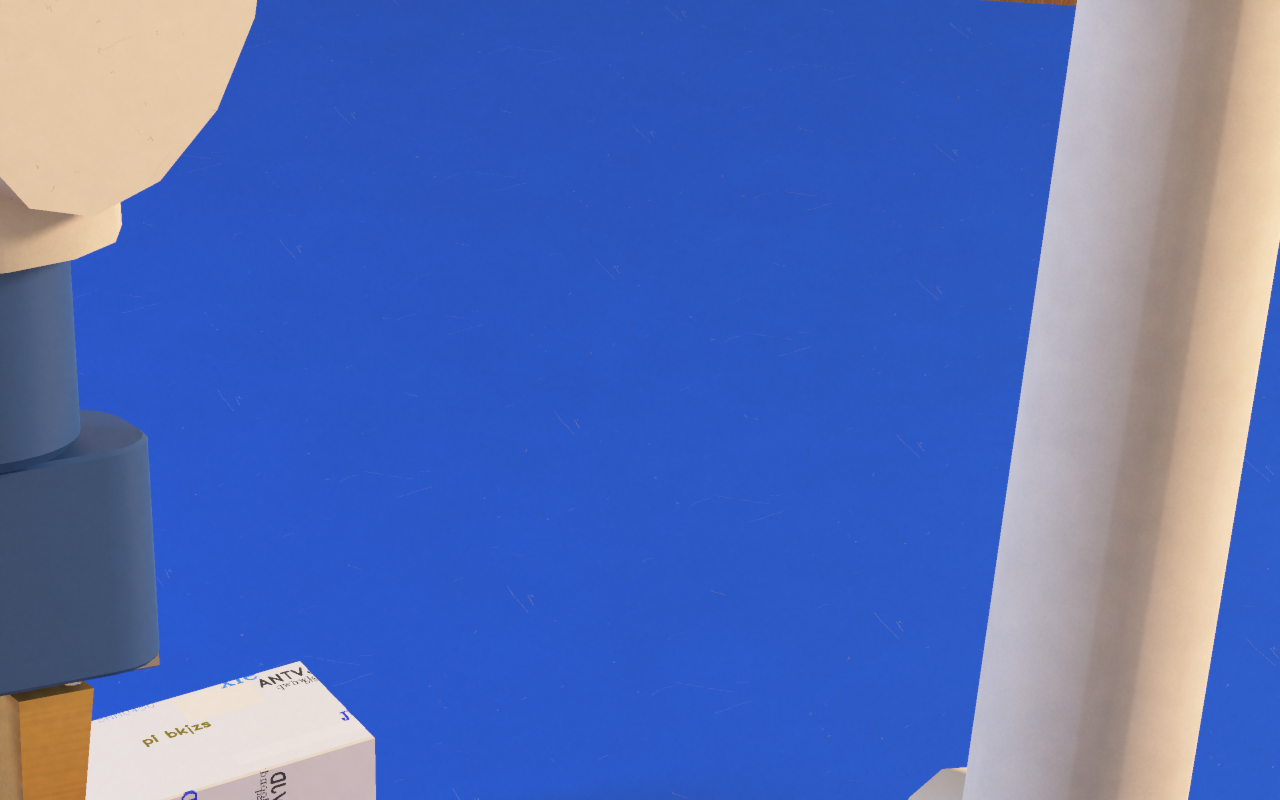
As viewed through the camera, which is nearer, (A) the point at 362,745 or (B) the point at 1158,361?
(B) the point at 1158,361

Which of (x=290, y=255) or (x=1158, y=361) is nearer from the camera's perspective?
(x=1158, y=361)

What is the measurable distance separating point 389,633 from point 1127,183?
614mm

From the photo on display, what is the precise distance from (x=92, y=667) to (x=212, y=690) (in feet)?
2.495

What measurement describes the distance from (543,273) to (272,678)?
0.533 metres

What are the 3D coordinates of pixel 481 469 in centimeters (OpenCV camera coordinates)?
(-7.5, 3.3, 209.3)

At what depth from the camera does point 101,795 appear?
1.705 m

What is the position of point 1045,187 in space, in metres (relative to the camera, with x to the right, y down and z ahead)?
(0.218, -0.114, 2.372)

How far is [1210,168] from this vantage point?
1.432 meters

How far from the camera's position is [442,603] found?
78.14 inches

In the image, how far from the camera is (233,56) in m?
0.996

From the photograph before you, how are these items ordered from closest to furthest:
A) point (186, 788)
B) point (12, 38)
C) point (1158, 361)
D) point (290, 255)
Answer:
point (12, 38) → point (1158, 361) → point (186, 788) → point (290, 255)

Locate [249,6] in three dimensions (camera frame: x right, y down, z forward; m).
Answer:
(-0.088, -0.089, 0.996)

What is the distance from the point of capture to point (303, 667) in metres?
1.789

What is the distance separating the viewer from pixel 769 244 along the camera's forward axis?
7.569 ft

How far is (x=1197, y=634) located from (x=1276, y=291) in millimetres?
787

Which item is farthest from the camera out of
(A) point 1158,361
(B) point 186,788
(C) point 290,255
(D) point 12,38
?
(C) point 290,255

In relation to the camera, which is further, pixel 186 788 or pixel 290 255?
pixel 290 255

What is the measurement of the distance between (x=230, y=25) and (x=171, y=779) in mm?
765

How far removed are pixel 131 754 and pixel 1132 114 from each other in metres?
0.521

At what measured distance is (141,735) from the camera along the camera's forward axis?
174.3 cm

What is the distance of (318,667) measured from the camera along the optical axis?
76.21 inches

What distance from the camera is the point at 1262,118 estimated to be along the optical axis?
1432mm
